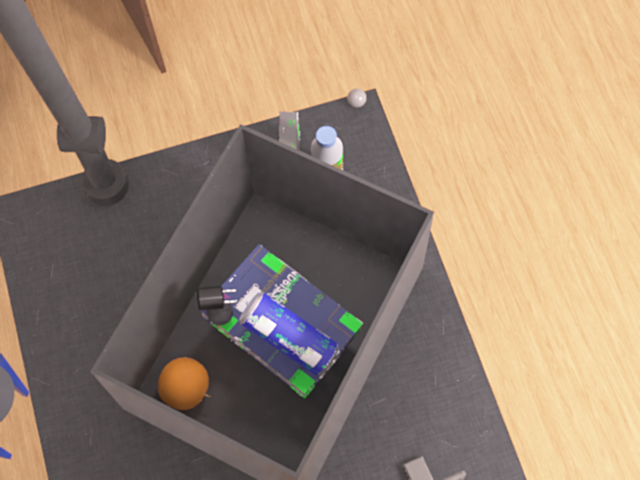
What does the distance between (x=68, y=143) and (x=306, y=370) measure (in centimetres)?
46.8

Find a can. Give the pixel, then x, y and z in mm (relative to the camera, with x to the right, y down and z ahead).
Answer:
(289,333), at (-41, 125, 1389)

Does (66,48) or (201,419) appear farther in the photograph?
(66,48)

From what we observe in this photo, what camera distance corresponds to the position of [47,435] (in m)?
1.520

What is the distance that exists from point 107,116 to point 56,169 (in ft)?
0.617

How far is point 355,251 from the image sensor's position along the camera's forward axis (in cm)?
161.6

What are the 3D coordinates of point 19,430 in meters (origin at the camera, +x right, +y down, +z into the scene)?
(-0.677, 0.429, 2.337)

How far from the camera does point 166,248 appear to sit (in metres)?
1.390

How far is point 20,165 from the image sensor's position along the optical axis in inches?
101.80

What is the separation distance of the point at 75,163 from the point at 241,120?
1.403 feet

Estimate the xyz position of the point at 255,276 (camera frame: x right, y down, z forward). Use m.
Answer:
(-0.093, 0.053, 1.496)

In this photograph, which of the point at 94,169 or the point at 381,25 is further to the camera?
the point at 381,25

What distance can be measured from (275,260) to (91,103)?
4.298ft

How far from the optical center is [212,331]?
157.2 centimetres

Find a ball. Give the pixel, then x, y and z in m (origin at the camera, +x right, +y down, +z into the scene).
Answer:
(356, 97), at (0.059, -0.232, 1.688)

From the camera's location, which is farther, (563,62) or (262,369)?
(563,62)

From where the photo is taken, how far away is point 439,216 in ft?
8.249

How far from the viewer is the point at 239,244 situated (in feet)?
5.328

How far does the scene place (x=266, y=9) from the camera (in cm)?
274.5
